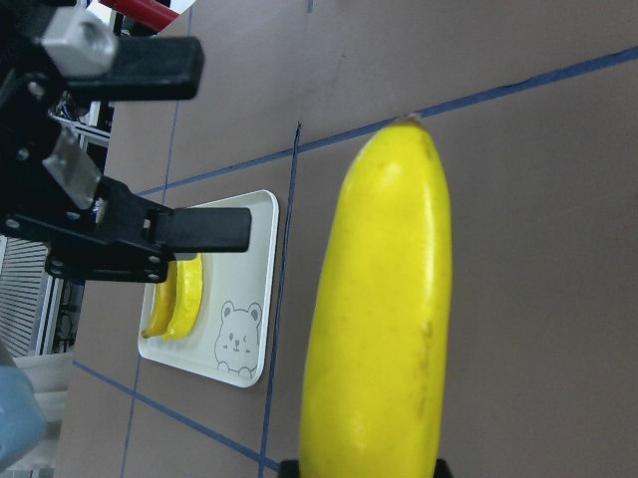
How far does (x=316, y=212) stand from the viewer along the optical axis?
1.870ft

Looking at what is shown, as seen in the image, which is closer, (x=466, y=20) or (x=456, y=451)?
(x=456, y=451)

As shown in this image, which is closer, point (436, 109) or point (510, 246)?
point (510, 246)

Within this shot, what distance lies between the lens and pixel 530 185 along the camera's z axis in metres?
0.380

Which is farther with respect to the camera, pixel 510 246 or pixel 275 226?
pixel 275 226

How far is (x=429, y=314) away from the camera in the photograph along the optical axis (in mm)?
125

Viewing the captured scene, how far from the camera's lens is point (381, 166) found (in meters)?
0.142

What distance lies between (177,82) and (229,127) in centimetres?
57.1

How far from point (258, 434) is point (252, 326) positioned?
0.444 ft

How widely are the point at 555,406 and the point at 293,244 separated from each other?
0.348 meters

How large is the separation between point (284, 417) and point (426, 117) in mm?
377

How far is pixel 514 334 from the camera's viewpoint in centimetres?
36.8

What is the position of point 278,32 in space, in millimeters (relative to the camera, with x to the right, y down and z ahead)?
(-64, -315, 707)

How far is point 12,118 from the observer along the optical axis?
20.5 cm

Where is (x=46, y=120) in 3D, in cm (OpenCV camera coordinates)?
(-13.0, -5.5, 21.8)

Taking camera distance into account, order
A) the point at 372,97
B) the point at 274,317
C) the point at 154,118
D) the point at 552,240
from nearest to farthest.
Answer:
the point at 552,240 < the point at 372,97 < the point at 274,317 < the point at 154,118

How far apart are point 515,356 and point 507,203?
0.412ft

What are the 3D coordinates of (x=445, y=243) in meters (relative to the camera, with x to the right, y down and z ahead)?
(0.036, 0.002, 0.132)

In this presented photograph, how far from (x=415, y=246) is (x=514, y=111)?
328 mm

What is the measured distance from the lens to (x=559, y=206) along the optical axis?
14.16 inches

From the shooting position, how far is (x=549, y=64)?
0.386 meters

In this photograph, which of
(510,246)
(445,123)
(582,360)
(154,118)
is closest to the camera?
(582,360)

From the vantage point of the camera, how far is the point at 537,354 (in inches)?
13.91
